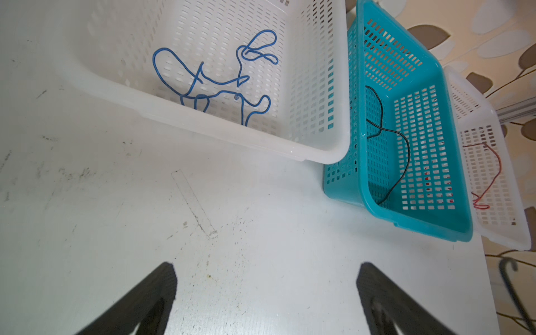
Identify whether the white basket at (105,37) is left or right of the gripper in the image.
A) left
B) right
A
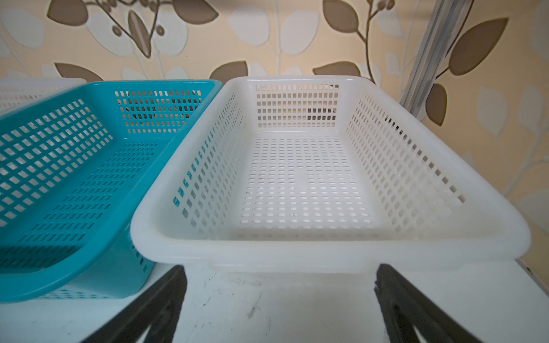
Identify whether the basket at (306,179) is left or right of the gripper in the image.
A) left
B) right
B
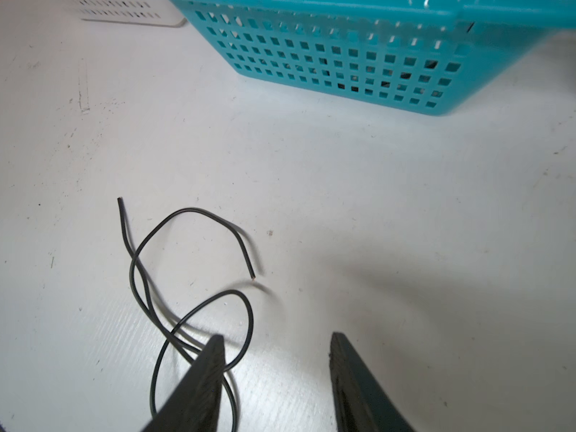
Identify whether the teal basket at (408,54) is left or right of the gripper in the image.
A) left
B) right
B
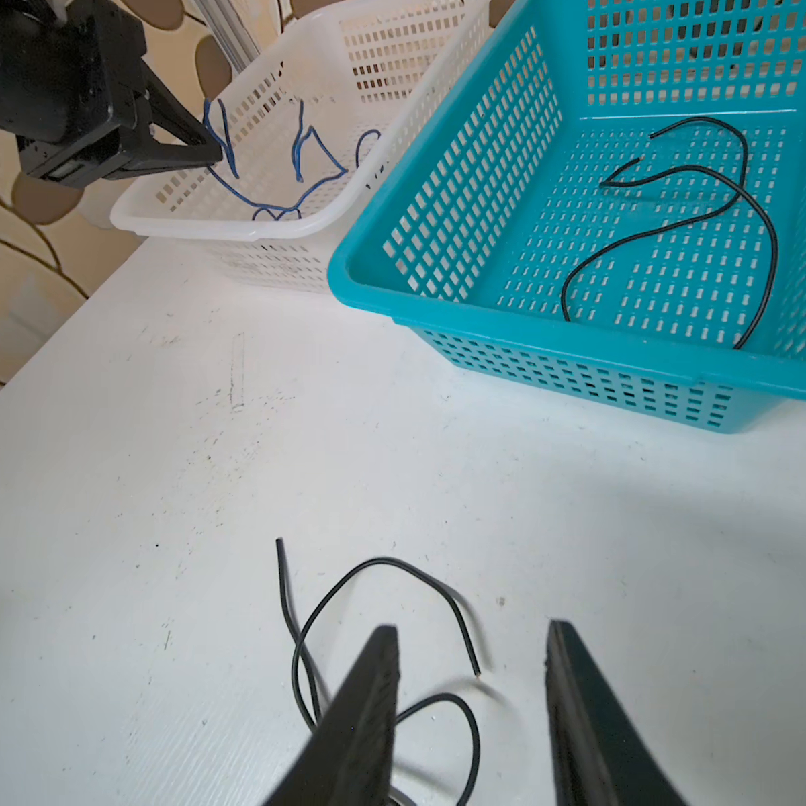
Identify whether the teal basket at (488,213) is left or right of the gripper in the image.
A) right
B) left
A
